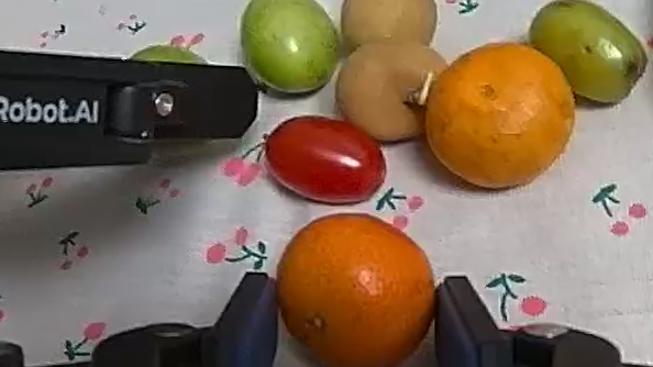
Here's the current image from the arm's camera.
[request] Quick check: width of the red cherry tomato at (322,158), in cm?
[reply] 2.1 centimetres.
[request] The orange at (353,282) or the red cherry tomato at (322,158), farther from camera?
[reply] The red cherry tomato.
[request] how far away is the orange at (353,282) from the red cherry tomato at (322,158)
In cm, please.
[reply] 6.7 centimetres.
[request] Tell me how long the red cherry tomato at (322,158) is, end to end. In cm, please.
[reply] 3.1 centimetres.
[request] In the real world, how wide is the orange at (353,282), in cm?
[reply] 2.9 centimetres.
